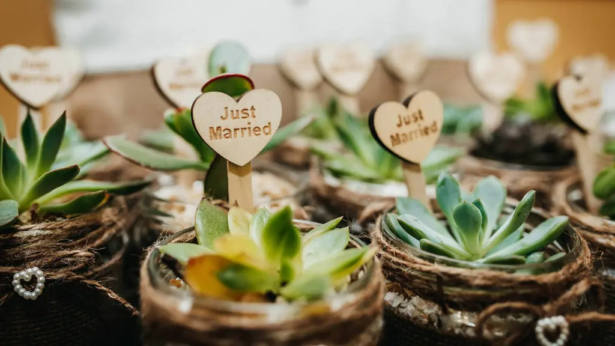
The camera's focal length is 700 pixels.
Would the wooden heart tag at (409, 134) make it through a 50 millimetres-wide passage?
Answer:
yes
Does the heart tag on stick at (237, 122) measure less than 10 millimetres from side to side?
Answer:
no
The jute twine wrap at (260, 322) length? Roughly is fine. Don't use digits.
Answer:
seventy millimetres
